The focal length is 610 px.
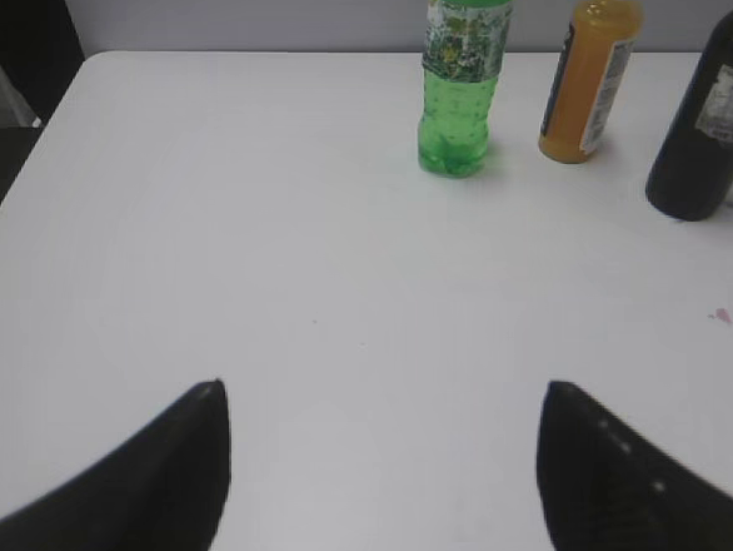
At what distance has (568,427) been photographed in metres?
0.10

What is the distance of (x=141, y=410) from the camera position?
0.38 meters

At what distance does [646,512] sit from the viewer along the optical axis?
79 millimetres

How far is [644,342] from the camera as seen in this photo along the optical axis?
413mm

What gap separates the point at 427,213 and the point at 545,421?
0.39m

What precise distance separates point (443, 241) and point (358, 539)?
0.761 ft

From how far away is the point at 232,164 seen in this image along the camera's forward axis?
1.784ft

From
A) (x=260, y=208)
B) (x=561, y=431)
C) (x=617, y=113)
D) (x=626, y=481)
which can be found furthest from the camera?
(x=617, y=113)

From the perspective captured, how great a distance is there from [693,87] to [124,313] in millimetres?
431

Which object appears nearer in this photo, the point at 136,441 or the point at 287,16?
the point at 136,441

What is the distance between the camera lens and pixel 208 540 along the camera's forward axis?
0.358 feet

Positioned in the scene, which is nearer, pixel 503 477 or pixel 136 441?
pixel 136 441

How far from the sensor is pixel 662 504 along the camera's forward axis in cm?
7.7

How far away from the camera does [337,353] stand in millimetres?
408

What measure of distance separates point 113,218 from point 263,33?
286 mm

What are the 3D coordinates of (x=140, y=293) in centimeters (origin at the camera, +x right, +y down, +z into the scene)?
(-16.2, 1.3, 44.5)

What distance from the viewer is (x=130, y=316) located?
431 millimetres

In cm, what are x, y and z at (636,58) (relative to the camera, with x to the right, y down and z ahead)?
(29.2, -23.5, 66.5)

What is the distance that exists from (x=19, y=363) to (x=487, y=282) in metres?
0.32

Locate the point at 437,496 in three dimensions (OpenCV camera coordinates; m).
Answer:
(0.039, 0.123, 0.345)

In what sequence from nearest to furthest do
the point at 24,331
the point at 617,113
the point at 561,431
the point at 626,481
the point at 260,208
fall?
the point at 626,481, the point at 561,431, the point at 24,331, the point at 260,208, the point at 617,113

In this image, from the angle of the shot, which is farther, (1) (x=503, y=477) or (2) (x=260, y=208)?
(2) (x=260, y=208)

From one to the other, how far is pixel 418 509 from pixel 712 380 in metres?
0.21
